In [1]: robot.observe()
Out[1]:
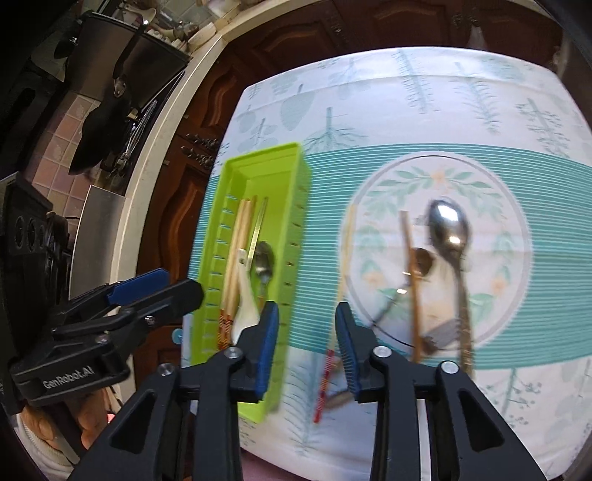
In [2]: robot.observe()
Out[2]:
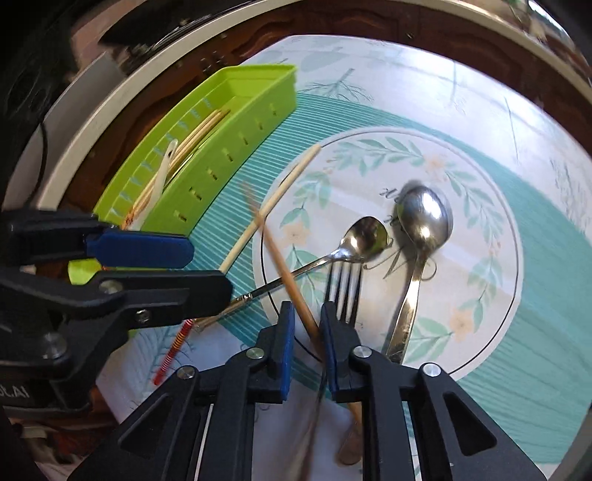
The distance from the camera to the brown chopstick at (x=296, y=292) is one hundred thirty-nine millimetres.
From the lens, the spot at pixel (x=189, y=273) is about seventy-five millimetres away.
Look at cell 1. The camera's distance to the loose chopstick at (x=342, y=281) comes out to two hundred twenty-one millimetres.
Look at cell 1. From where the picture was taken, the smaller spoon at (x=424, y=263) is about one hundred eighty-four millimetres away.
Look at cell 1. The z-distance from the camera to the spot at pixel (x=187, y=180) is four hundred forty-three millimetres.
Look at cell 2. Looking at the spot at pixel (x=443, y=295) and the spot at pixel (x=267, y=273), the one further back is the spot at pixel (x=267, y=273).
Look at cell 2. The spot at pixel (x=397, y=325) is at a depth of one hundred seventeen millimetres.
